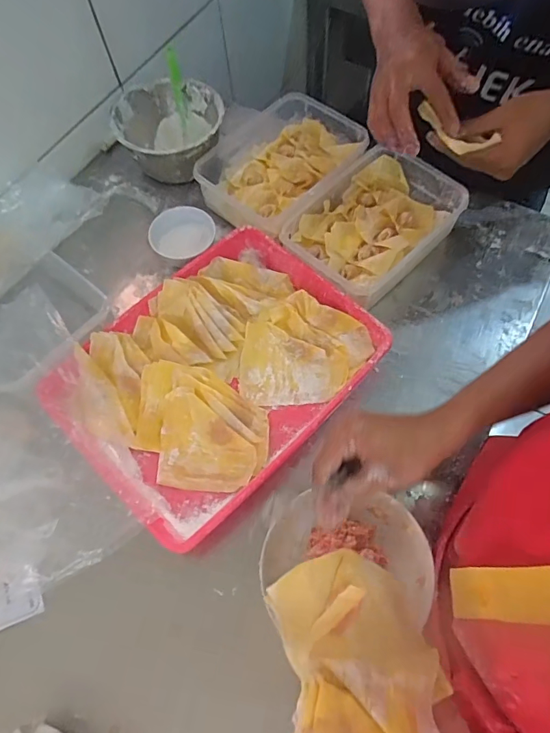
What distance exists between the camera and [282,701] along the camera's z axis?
432mm

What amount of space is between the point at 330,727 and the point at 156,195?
730 millimetres

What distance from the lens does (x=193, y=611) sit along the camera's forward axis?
1.556 ft

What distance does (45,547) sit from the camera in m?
0.471

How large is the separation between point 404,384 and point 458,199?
0.923 feet

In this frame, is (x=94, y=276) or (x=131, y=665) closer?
(x=131, y=665)

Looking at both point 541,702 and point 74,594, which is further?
point 74,594

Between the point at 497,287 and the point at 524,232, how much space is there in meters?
0.113

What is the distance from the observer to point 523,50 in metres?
0.561

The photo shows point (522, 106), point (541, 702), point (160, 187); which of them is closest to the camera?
point (541, 702)

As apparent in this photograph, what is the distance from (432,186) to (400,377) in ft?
0.980

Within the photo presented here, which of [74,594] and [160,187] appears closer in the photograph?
[74,594]

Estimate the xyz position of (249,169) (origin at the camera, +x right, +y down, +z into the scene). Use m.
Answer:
(-0.037, -0.301, 0.712)

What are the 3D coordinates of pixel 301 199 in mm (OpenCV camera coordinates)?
(38, -233, 648)

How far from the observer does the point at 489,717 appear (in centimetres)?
37.6

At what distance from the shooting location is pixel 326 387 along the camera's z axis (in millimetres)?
573

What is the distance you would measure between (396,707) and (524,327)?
0.502 m

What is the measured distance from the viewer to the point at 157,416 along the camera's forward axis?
0.561m

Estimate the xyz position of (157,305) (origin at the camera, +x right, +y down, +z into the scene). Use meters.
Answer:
(-0.156, -0.080, 0.615)

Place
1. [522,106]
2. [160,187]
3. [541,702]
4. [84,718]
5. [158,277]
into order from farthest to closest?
[160,187] → [158,277] → [522,106] → [84,718] → [541,702]

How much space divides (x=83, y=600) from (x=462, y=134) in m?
0.656

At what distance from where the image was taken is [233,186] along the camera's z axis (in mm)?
704

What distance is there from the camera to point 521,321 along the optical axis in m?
0.617
